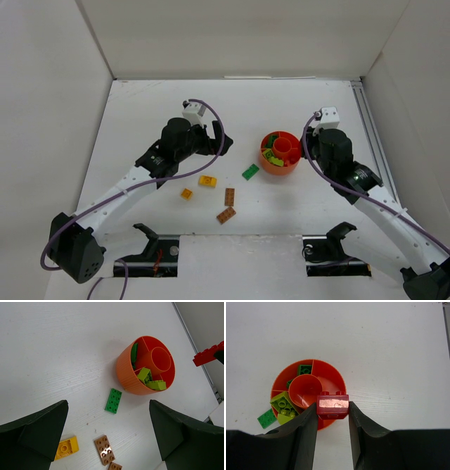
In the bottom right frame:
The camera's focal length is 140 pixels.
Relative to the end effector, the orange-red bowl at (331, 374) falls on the left.
